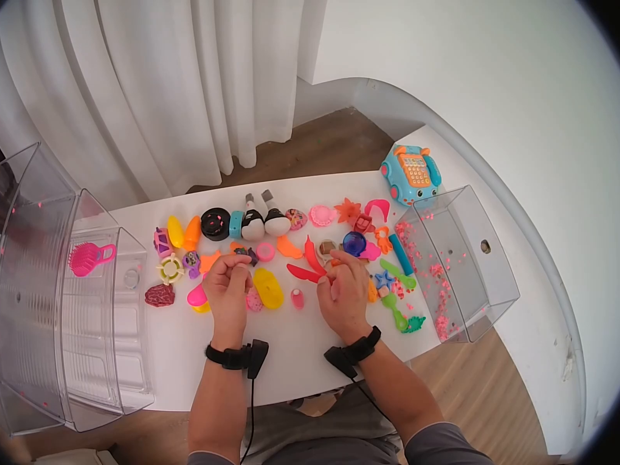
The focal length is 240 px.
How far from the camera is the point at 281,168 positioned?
4.357ft

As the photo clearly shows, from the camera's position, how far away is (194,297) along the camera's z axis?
1.328 feet

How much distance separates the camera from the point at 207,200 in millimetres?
500

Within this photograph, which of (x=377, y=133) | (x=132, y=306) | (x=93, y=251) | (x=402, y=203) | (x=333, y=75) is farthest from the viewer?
(x=377, y=133)

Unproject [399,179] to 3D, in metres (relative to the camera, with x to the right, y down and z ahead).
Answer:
(0.227, -0.130, 0.559)

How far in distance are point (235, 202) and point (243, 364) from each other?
33.2 centimetres

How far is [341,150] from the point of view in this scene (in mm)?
1498

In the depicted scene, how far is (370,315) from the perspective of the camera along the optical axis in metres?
0.455

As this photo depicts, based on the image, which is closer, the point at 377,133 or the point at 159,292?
the point at 159,292

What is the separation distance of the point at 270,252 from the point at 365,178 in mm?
325

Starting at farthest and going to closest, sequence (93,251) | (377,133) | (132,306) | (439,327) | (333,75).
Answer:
(377,133) > (333,75) > (439,327) > (132,306) > (93,251)

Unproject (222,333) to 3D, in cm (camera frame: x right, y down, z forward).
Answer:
(-13.0, 15.4, 32.1)

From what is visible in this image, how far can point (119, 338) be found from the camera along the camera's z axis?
331mm

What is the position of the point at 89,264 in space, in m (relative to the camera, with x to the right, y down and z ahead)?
(-0.366, 0.057, 0.267)

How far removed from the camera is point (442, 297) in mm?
492

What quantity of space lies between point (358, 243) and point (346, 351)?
222 mm

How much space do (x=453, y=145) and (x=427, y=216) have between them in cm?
98.5

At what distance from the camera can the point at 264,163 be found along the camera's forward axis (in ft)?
4.362

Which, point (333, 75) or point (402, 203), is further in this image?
point (333, 75)

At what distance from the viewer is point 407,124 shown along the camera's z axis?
1484 mm

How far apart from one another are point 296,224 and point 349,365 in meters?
0.304

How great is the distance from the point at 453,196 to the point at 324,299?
506 mm
